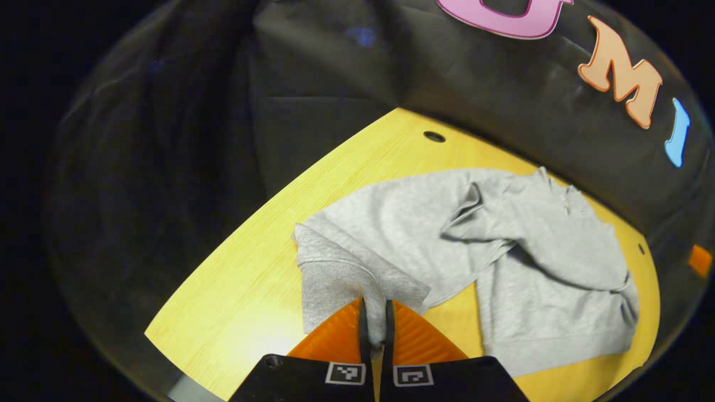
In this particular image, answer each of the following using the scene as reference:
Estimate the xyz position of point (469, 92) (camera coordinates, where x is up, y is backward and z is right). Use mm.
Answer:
(305, -445, 260)

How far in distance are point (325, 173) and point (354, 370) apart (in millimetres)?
309

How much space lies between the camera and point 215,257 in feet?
0.69

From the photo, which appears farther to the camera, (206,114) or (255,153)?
(255,153)

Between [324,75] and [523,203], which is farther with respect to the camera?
[324,75]

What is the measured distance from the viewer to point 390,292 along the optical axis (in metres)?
0.18

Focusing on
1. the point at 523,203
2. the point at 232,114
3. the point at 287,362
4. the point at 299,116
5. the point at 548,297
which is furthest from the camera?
the point at 299,116

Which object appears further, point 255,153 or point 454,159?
point 255,153

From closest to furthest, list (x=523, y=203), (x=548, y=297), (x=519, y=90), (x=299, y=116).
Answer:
(x=548, y=297) → (x=523, y=203) → (x=519, y=90) → (x=299, y=116)

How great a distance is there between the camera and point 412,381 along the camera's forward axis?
53mm

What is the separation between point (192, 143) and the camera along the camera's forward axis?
396mm

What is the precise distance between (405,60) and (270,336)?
0.64 metres

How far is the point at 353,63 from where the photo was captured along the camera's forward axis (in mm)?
477

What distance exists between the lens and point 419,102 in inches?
21.13

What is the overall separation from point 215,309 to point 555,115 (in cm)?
73.4

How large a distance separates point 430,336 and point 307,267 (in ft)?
0.38

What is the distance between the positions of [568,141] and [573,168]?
93 mm

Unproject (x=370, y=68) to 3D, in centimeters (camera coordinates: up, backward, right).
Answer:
(38.3, -48.9, 2.2)

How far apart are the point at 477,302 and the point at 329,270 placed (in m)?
0.17

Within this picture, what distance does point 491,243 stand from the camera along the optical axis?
0.25 m

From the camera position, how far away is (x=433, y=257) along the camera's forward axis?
0.24 metres

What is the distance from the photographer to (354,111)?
57.4 centimetres

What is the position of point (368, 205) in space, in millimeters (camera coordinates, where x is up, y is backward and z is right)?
(-7, -286, 13)
